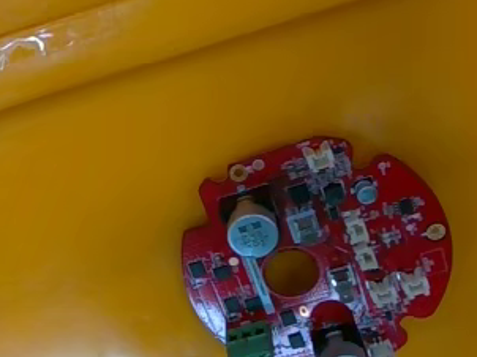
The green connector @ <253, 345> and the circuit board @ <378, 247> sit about 5.4 centimetres from each other.
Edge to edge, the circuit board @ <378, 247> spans 9.0 centimetres.
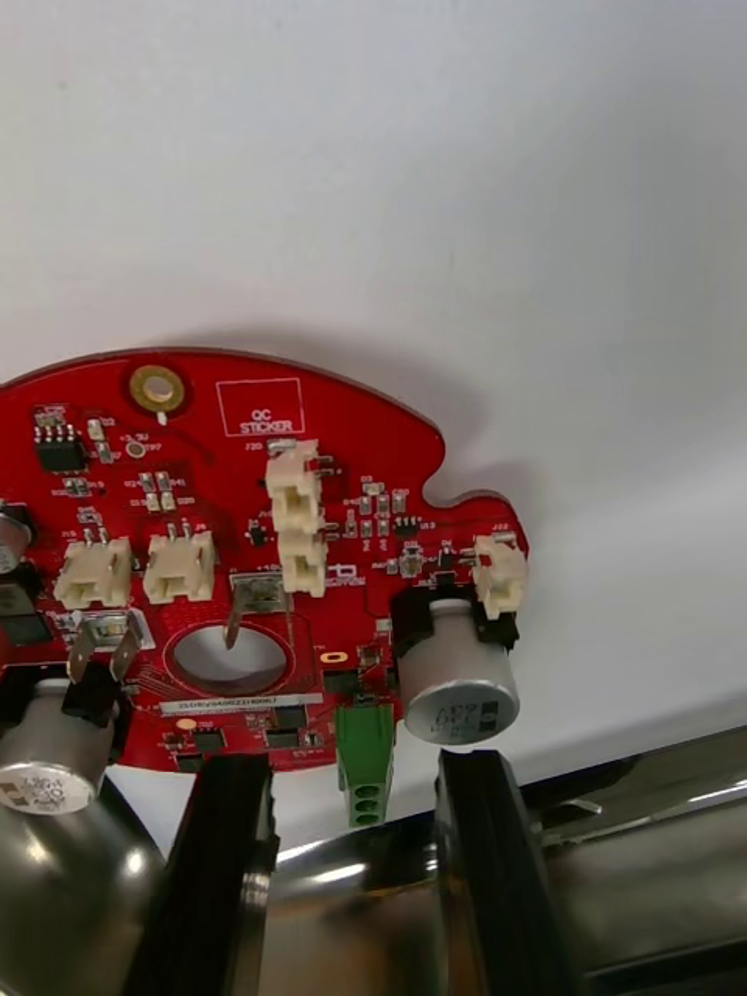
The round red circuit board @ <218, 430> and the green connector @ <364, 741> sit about 6.0 centimetres from each other.
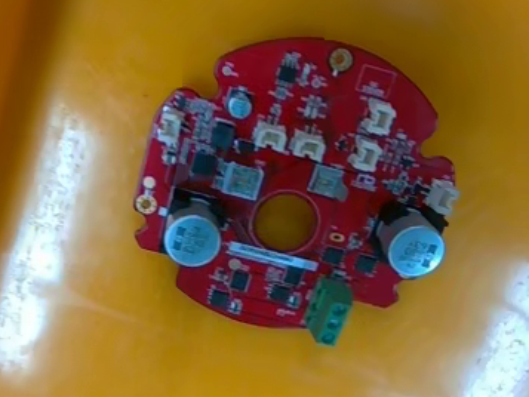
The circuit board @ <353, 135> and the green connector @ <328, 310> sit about 5.2 centimetres from each other.
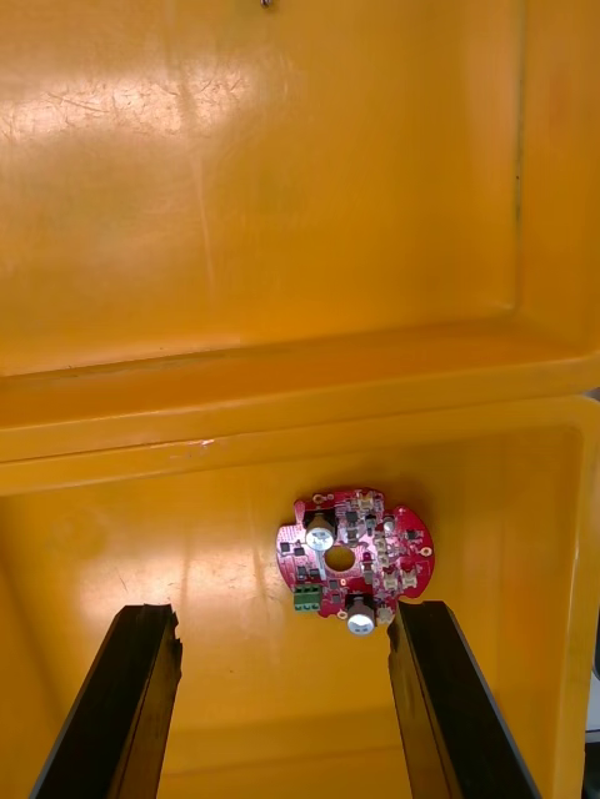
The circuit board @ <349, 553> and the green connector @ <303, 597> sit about 3.7 centimetres from each other.
